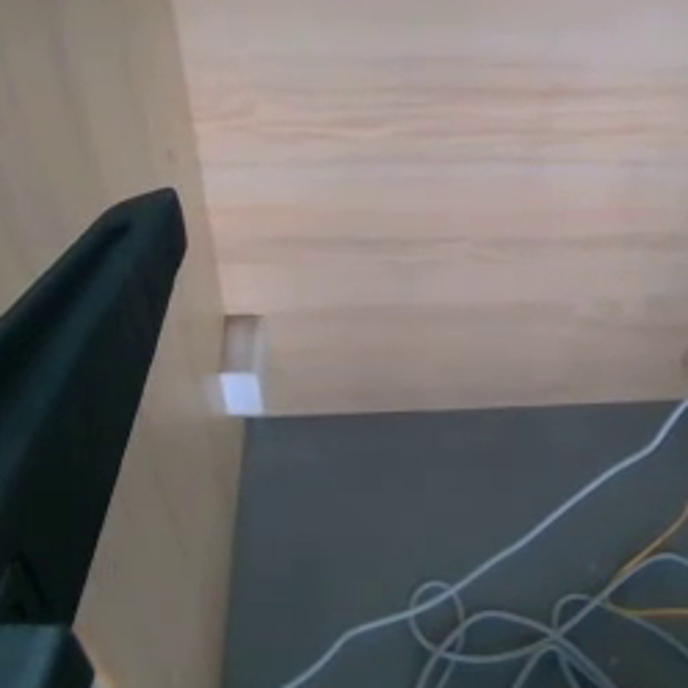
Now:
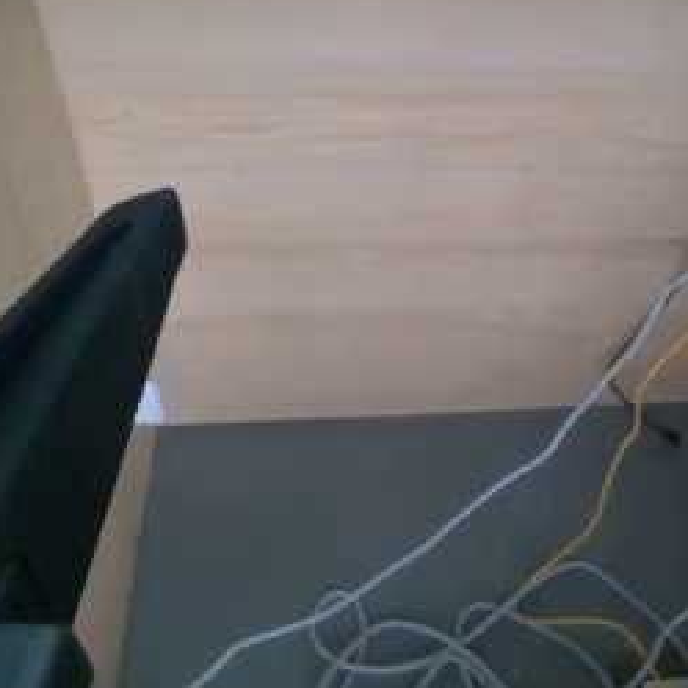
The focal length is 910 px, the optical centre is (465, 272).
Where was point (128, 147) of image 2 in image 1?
[246, 142]
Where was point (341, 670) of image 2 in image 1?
[441, 659]
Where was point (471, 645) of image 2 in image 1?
[568, 635]
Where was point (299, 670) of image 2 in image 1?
[405, 659]
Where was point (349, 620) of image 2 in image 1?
[448, 611]
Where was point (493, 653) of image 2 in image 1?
[591, 643]
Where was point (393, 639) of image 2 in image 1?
[491, 629]
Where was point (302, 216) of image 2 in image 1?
[411, 211]
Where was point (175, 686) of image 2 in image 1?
[285, 676]
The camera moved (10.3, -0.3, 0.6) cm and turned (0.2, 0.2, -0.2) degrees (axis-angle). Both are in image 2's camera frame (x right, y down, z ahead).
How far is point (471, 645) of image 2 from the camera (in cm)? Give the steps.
In image 1: (568, 635)
Lens distortion: small
Without the rotation = (568, 635) rotated by (-0.2, -0.2, 0.2) degrees = (564, 639)
Shift in x = 564 - 471 = 93 px
Pixels from centre = 564 - 465 = 99 px
Depth = (focal length * move right - pixels from centre * move ahead) / shift = (910 * 10.3 - 99 * 0.6) / 93 = (9373 - 59.4) / 93 = 9313.6 / 93 = 100.1 cm
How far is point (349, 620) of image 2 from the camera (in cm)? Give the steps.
In image 1: (448, 611)
Lens distortion: small
Without the rotation = (448, 611) rotated by (-0.2, -0.2, 0.2) degrees = (444, 615)
Shift in x = 444 - 349 = 95 px
Pixels from centre = 444 - 465 = -21 px
Depth = (focal length * move right - pixels from centre * move ahead) / shift = (910 * 10.3 - (-21) * 0.6) / 95 = (9373 - (-12.6)) / 95 = 9385.6 / 95 = 98.8 cm
